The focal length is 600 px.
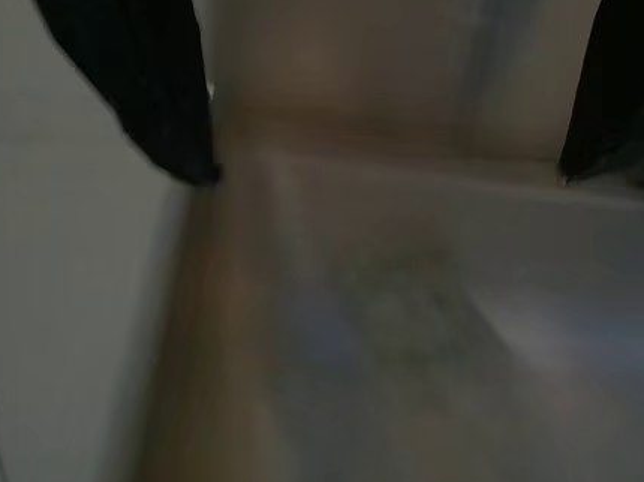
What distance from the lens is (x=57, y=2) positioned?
68mm

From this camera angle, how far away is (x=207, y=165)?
0.099 meters

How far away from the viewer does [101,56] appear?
75 mm

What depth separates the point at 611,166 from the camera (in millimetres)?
93
